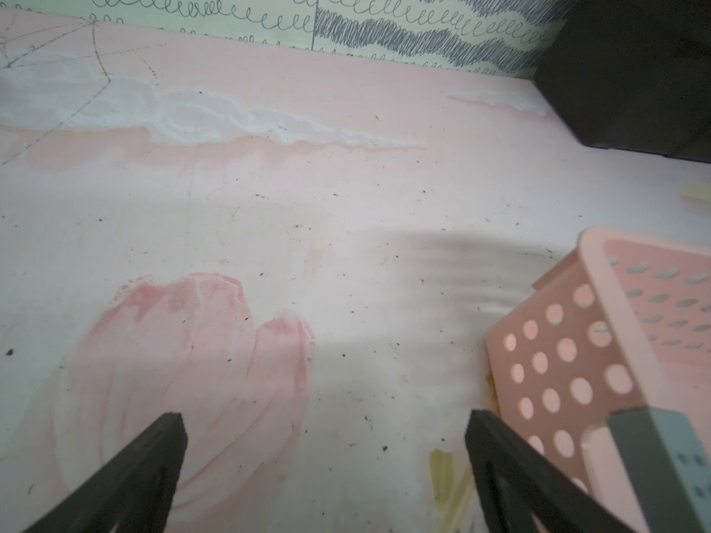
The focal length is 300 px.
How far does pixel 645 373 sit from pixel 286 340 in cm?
13.2

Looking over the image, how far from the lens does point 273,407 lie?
0.446 ft

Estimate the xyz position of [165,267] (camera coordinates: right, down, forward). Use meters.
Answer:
(-0.107, 0.001, 0.157)

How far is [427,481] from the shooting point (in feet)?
0.452

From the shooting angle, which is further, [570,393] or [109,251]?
[109,251]

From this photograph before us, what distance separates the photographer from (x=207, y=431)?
12.4cm

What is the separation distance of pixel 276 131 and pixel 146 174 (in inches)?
4.11

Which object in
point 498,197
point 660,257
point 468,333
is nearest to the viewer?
point 660,257

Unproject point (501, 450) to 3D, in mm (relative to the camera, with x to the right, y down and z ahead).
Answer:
(39, 46, 86)

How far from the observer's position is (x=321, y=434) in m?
0.136

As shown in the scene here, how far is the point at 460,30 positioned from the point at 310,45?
0.180m

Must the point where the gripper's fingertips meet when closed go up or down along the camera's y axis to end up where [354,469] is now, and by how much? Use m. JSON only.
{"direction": "down", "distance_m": 0.034}

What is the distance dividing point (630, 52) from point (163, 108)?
1.394 feet

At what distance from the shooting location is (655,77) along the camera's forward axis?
29.3cm

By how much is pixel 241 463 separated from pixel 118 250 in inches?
4.95

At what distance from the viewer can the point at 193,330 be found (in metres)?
0.144

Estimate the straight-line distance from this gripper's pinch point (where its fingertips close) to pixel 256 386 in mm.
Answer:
57

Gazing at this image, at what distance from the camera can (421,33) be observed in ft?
1.175

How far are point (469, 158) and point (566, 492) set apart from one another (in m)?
0.266

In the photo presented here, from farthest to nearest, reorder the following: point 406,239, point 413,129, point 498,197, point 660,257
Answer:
point 413,129
point 498,197
point 406,239
point 660,257

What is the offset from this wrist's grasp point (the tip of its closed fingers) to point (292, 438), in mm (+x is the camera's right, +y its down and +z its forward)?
(-19, 23, 36)

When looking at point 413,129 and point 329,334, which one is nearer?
point 329,334

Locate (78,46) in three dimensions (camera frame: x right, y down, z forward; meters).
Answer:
(-0.255, -0.190, 0.246)

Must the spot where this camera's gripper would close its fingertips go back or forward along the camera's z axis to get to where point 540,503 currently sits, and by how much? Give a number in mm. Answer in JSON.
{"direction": "back", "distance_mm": 23}

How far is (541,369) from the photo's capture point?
133 mm

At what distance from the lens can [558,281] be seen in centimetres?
12.7

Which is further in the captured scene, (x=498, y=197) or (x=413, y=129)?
(x=413, y=129)
